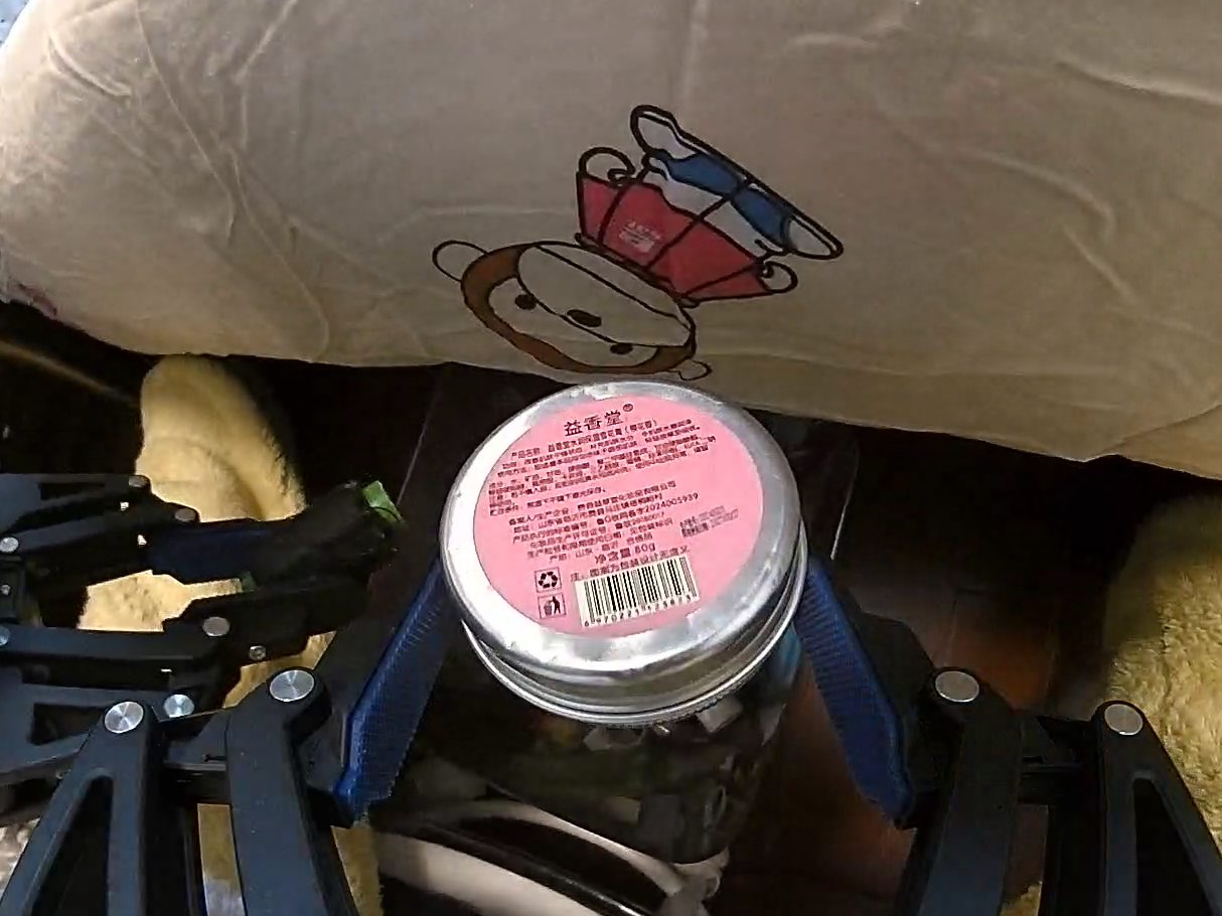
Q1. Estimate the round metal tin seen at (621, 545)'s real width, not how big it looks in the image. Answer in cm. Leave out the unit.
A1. 6.1

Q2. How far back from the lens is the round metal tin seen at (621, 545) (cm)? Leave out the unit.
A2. 9.9

